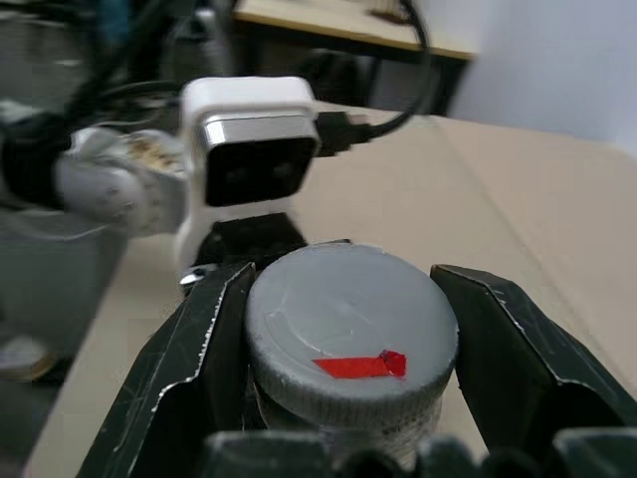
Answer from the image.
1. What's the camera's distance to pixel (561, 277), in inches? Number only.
14.6
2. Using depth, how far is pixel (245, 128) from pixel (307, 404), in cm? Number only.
9.4
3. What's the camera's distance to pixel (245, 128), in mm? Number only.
132
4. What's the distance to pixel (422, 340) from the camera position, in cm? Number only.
7.8
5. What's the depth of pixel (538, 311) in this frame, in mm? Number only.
70
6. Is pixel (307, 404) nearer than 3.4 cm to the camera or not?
No.
